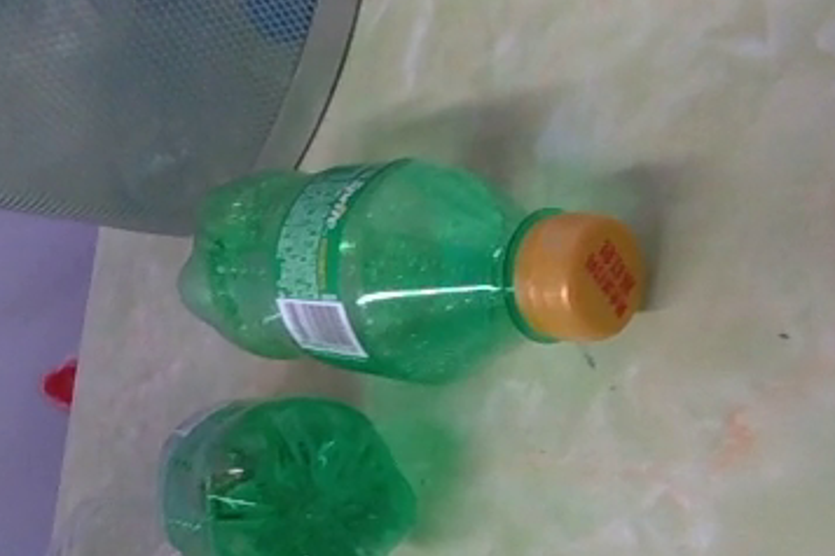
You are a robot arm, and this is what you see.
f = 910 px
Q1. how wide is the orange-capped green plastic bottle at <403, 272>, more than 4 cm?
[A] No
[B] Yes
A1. B

